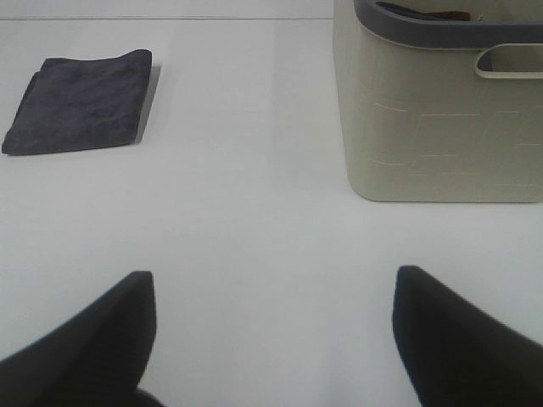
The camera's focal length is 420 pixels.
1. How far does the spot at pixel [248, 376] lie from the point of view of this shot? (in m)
approx. 0.343 meters
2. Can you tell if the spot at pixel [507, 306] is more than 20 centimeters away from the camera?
yes
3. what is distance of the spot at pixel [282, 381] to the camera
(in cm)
approx. 34.0 centimeters
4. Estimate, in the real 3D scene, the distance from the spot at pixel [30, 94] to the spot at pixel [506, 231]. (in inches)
approx. 22.9 inches
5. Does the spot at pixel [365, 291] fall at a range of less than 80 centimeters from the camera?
yes
